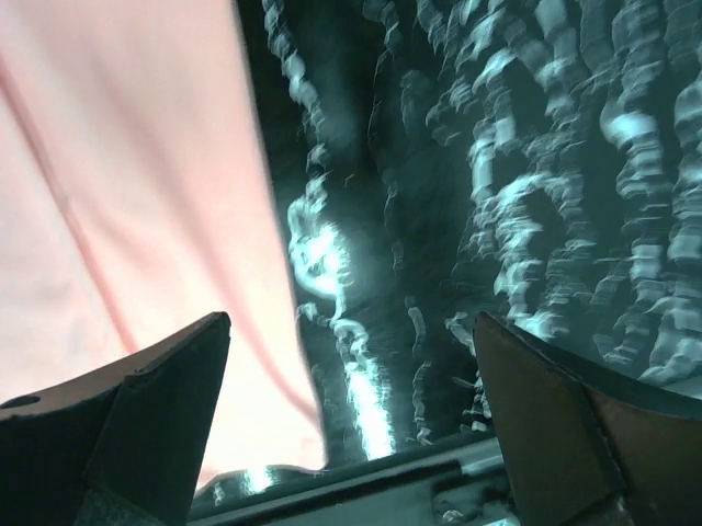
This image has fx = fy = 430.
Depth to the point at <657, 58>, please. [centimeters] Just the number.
25.6
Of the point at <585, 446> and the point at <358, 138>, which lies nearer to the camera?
point at <585, 446>
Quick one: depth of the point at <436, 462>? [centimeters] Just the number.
37.6
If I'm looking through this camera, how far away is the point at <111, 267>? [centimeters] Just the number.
25.2
